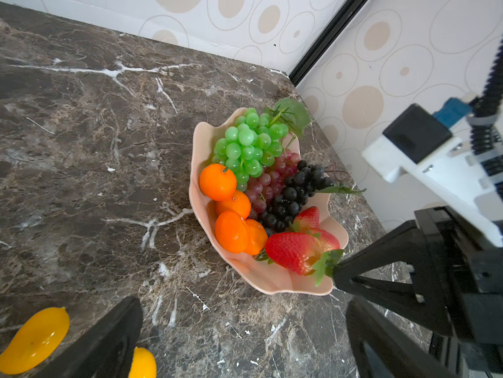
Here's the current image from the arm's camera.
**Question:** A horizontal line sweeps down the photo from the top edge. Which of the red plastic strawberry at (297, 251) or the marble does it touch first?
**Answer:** the marble

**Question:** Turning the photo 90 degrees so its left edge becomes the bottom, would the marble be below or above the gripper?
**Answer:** below

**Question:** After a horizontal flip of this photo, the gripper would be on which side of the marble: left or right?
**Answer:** left

